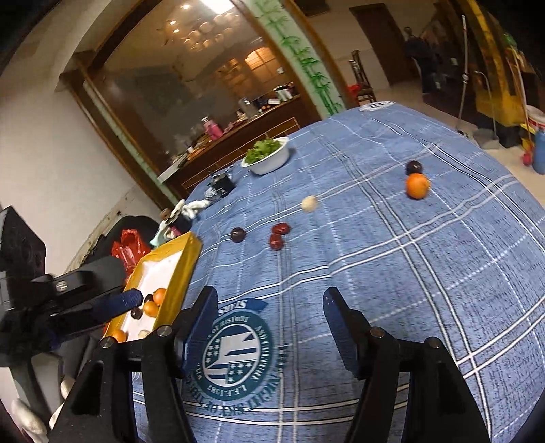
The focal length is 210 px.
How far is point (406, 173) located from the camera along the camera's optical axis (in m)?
0.262

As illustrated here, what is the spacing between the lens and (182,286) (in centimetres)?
35.6

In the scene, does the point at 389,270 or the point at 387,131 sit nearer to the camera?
the point at 389,270

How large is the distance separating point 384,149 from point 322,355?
14.57 inches

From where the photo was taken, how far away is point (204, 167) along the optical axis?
1.359m

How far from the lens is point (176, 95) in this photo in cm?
116.5

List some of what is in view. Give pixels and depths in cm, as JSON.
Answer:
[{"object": "small orange", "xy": [416, 186], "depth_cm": 21.0}]

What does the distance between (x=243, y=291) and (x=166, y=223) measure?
1.356 feet

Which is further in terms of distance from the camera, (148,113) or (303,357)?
(148,113)

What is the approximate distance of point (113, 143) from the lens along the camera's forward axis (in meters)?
1.300

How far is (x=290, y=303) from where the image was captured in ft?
0.749

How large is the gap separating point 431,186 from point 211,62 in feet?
4.814

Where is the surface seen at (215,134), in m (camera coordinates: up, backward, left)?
(0.675, -1.252, 0.359)

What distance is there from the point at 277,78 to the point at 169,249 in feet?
4.065

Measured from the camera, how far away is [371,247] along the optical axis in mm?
221

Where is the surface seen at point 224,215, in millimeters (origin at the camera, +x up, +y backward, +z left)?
(46, -489, 107)

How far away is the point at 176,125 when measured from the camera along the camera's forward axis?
1339mm

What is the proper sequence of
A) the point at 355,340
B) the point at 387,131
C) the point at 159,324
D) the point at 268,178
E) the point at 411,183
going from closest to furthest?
the point at 355,340
the point at 411,183
the point at 159,324
the point at 387,131
the point at 268,178
